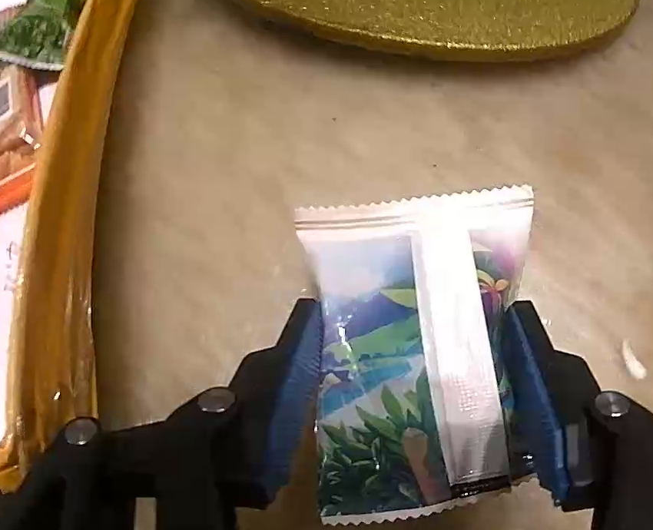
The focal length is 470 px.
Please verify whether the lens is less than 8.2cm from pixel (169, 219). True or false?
false
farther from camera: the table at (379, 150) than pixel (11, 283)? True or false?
true
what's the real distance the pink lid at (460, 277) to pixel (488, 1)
not visible
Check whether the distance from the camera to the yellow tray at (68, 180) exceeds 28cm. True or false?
false
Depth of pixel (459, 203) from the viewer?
12.1cm
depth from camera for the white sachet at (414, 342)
10.8cm
